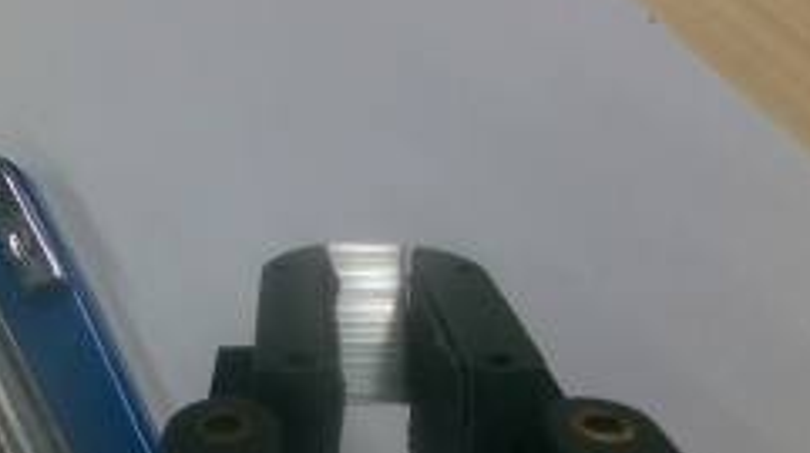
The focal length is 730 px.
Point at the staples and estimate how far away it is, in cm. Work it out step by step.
Position in the image: (371, 317)
Endpoints: (369, 243), (369, 400)
Apparent size = 400 − 243 = 157 px
Actual size ≈ 2.3 cm
Depth = focal length × actual size ÷ apparent size = 730 × 2.3 ÷ 157 = 10.7 cm
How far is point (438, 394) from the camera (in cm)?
8.3
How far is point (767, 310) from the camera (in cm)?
16.7
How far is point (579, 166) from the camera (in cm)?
18.5
